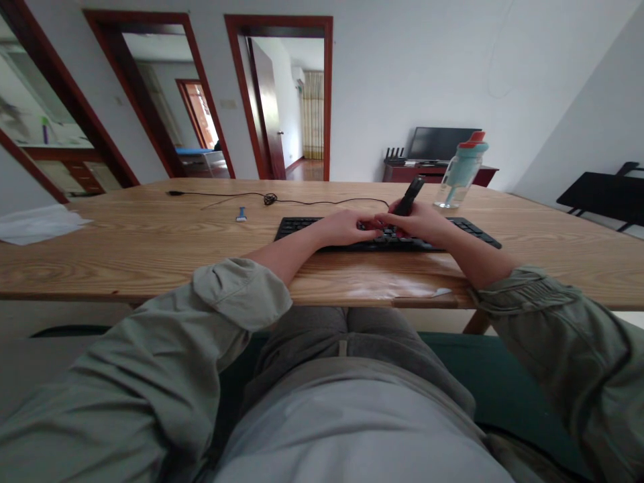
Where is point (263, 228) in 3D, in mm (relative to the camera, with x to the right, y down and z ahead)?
(-126, -38, 461)

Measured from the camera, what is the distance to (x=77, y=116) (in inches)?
67.84

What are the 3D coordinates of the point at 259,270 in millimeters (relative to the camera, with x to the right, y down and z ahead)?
(-66, 41, 225)

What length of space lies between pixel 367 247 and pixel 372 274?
8.6cm

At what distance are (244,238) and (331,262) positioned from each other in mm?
193

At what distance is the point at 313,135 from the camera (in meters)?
5.356

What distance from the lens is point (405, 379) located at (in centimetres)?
31.2

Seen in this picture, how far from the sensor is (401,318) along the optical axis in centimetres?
53.1

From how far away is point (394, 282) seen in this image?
0.978 ft

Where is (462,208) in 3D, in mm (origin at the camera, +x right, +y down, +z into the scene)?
(408, -125, 577)

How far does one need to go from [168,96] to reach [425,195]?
6.644m

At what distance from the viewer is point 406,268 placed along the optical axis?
327 millimetres

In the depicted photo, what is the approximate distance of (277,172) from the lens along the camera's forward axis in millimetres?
2910

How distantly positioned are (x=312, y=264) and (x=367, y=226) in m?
0.131

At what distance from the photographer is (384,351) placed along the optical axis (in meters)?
0.396

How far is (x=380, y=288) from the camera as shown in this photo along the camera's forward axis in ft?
0.937

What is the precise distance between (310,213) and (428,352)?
0.485 metres

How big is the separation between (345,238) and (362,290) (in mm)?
100
